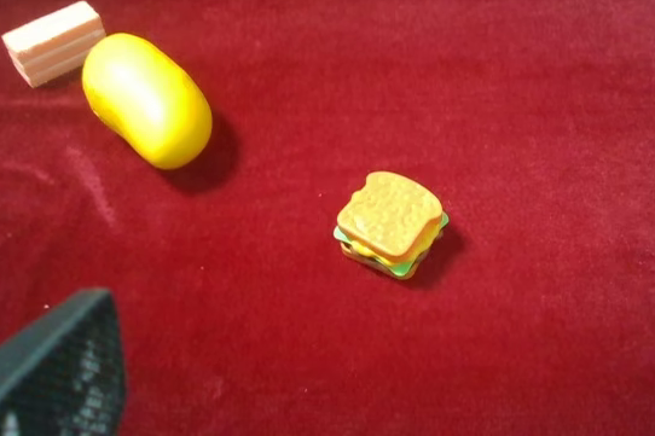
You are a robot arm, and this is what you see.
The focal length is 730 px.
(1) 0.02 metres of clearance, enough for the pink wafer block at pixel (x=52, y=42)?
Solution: no
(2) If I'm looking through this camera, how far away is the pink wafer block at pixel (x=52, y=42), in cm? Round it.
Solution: about 53 centimetres
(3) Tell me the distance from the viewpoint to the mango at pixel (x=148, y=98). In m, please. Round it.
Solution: about 0.46 metres
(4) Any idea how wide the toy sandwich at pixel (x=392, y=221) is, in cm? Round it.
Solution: about 6 centimetres
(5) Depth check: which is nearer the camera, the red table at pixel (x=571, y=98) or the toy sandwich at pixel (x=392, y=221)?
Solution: the toy sandwich
